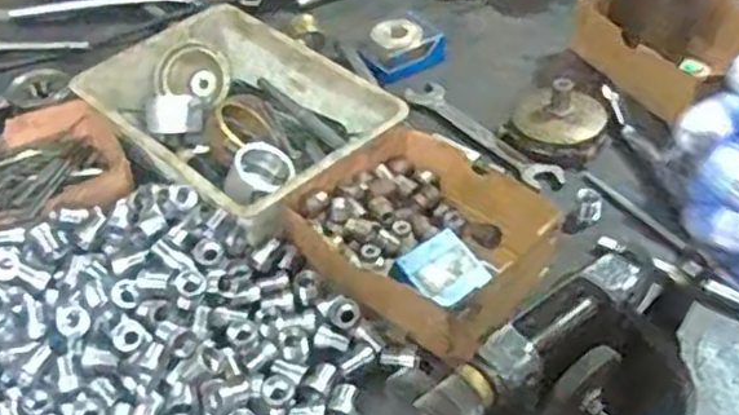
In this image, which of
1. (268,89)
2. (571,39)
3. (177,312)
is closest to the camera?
(177,312)

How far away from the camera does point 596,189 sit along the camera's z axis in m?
0.676

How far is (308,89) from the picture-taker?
2.363 feet

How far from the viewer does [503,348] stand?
0.344m

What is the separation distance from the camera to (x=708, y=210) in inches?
15.67

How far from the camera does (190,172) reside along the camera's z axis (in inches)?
23.46

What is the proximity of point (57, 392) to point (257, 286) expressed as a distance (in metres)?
0.153

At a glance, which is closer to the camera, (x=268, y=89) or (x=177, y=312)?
(x=177, y=312)

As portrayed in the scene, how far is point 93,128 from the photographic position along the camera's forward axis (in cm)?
71.0

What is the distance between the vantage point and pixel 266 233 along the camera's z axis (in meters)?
0.599

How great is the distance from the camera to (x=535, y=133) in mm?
706

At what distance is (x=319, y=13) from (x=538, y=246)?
0.420 m

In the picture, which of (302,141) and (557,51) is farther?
(557,51)

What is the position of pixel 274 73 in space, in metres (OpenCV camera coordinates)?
(-0.086, -0.122, 0.740)

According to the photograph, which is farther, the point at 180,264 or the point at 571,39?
the point at 571,39

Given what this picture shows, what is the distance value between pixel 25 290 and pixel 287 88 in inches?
11.58

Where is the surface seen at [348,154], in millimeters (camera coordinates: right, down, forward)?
(-16, -40, 616)

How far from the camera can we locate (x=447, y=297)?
0.556 meters

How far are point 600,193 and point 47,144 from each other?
0.466 metres

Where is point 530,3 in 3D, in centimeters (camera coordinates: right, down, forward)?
(17.2, -22.0, 90.7)

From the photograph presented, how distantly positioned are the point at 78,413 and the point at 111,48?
44.7 centimetres

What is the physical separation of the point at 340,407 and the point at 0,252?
27.6 cm

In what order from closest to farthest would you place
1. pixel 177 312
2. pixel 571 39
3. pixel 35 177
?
1. pixel 177 312
2. pixel 35 177
3. pixel 571 39
